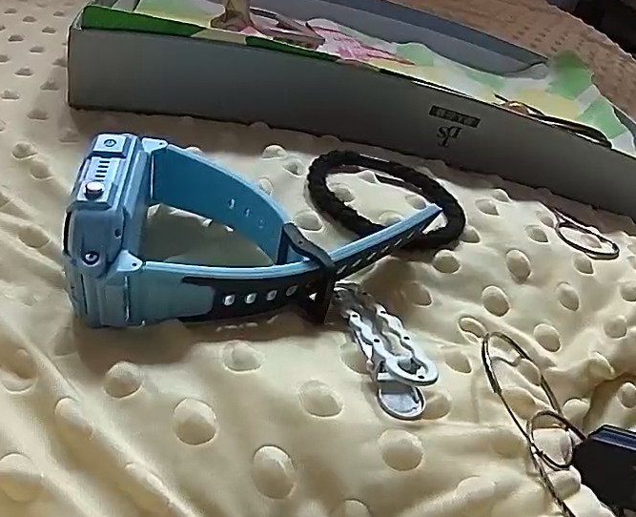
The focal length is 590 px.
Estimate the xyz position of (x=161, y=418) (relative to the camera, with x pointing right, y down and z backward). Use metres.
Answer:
(-0.036, 0.035, -0.126)

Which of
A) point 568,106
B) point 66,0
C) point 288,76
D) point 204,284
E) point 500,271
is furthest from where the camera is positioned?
point 568,106

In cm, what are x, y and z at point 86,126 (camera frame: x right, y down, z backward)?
(-8.9, -5.6, -21.5)

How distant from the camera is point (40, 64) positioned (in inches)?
9.89

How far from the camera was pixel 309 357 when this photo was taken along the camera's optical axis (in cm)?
14.3

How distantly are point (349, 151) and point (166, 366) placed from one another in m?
0.140

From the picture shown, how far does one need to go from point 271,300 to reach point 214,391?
32mm

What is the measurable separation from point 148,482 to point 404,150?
0.189 metres

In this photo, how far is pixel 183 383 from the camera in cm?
13.3

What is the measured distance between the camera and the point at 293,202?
19.7 centimetres

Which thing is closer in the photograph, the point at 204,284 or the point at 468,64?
the point at 204,284

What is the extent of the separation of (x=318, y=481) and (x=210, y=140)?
0.145m

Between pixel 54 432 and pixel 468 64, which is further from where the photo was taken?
pixel 468 64

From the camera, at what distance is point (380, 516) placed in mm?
117

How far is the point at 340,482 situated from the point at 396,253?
0.297ft

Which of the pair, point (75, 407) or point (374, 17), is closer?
point (75, 407)

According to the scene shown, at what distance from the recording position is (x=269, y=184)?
0.657 feet

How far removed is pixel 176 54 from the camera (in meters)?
0.222

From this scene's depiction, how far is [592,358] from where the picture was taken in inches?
6.93

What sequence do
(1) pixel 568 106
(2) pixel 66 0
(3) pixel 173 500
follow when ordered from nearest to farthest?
1. (3) pixel 173 500
2. (2) pixel 66 0
3. (1) pixel 568 106

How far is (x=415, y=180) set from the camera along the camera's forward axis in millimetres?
227

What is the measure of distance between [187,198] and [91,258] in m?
0.047

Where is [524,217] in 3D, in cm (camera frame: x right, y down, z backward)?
(8.2, -1.9, -22.7)
